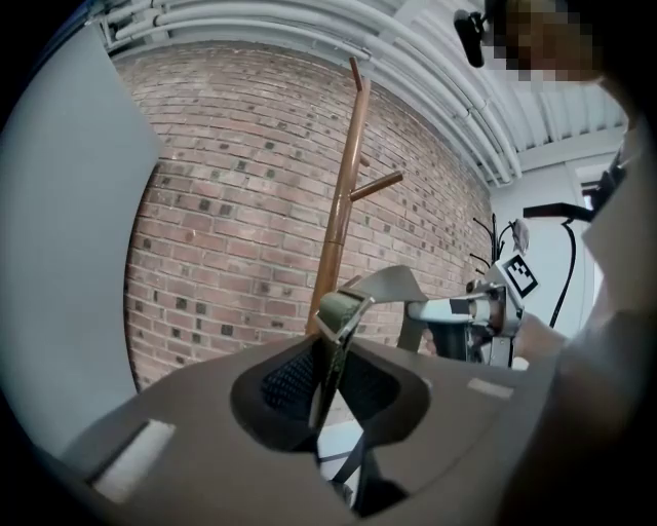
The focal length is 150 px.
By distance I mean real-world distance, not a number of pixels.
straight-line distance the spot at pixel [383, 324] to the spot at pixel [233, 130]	105.9 centimetres
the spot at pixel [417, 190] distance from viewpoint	75.9 centimetres
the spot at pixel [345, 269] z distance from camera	60.8 centimetres
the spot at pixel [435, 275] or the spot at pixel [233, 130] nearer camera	The spot at pixel [233, 130]
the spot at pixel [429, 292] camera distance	80.1 centimetres
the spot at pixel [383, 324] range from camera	68.7 centimetres
